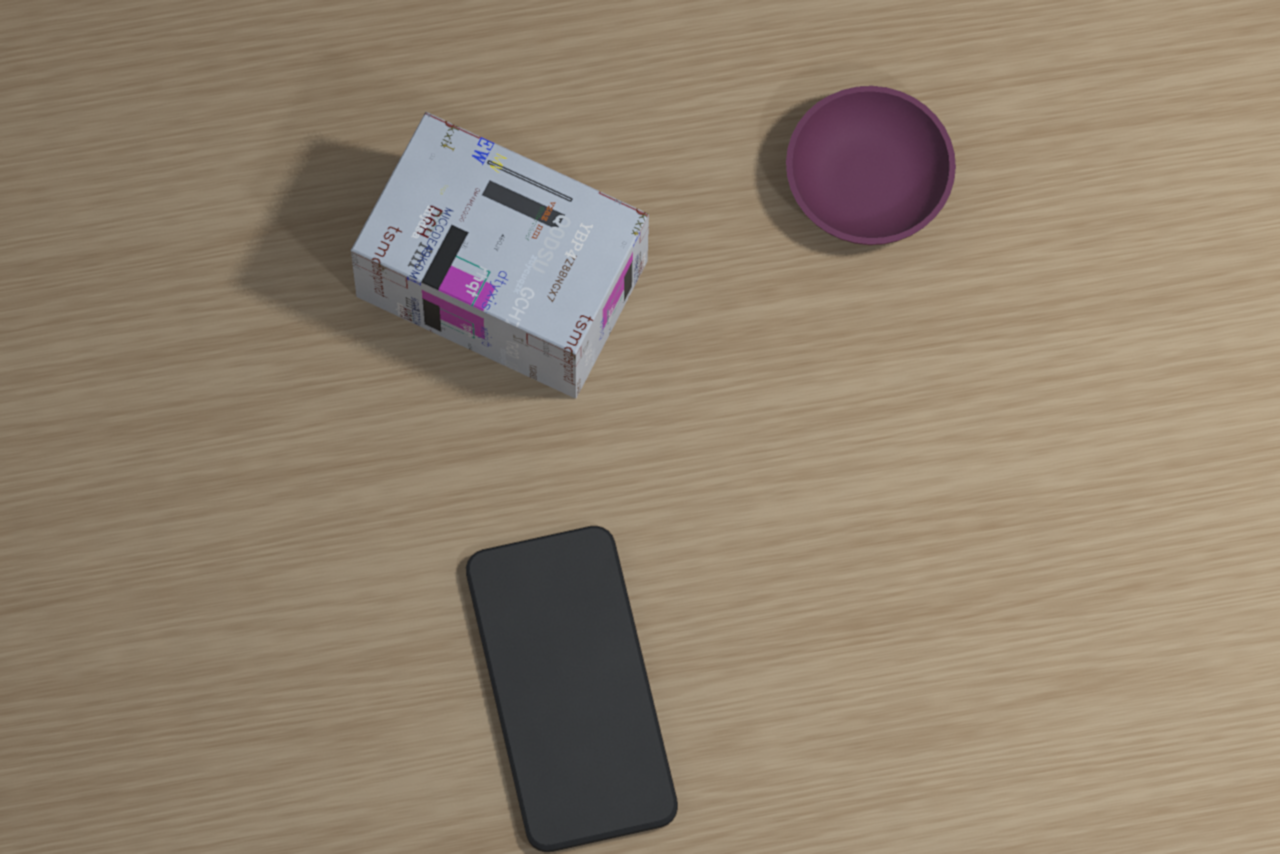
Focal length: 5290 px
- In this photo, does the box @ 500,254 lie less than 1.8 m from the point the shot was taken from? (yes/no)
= no
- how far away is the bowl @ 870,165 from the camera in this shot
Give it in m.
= 2.56
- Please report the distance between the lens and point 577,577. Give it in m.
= 2.49
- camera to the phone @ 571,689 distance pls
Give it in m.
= 2.48
